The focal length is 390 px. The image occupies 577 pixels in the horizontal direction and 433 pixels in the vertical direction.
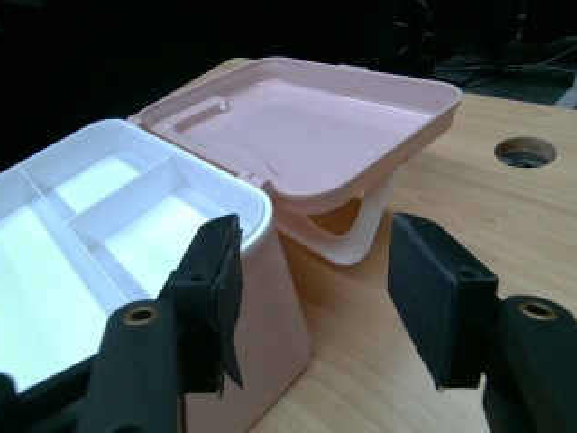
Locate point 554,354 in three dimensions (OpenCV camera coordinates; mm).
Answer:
(39, 20, 57)

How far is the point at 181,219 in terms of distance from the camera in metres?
0.234

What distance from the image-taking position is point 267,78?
38.7cm

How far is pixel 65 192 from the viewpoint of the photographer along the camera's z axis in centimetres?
28.5

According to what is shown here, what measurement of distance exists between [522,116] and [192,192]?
1.147 feet

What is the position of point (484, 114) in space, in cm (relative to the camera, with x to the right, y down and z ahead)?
(20.9, -10.9, 42.1)

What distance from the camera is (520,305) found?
0.068 meters

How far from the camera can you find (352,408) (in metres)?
0.233

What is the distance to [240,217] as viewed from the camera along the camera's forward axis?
21.2 cm

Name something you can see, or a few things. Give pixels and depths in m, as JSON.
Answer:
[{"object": "tray", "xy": [56, 260], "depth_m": 0.233}]

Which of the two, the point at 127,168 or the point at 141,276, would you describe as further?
the point at 127,168

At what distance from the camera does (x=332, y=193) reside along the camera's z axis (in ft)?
0.680

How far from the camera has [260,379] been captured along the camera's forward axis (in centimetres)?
22.2

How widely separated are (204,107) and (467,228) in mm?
247

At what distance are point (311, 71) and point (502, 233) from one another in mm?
212

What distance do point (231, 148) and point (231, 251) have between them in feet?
0.728

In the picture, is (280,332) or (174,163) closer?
(280,332)

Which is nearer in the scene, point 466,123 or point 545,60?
point 466,123
